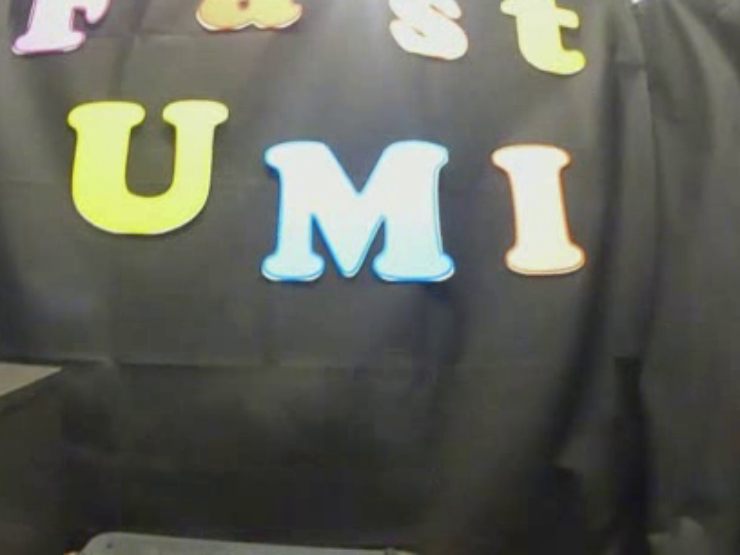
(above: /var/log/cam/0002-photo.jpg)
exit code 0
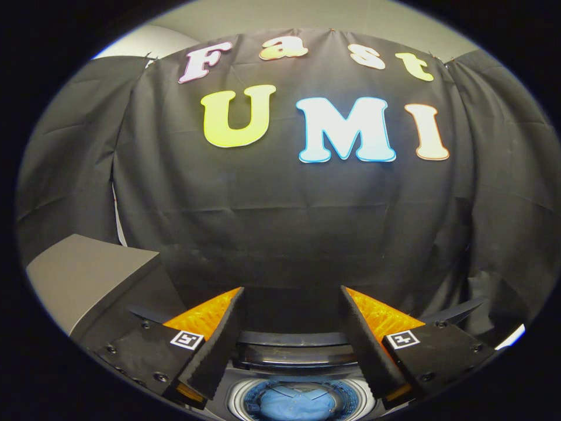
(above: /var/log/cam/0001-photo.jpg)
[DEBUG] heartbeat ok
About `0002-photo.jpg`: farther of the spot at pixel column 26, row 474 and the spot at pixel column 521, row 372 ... The spot at pixel column 521, row 372
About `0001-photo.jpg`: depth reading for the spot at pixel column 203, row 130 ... 634 millimeters
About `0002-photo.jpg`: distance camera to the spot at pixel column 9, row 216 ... 923 millimeters
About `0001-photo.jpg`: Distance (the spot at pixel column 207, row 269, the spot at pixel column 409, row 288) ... 918 millimeters
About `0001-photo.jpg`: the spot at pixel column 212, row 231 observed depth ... 700 millimeters
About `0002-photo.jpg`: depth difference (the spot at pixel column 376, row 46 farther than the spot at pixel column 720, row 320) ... 217 millimeters
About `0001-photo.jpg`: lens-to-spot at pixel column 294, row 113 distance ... 585 millimeters
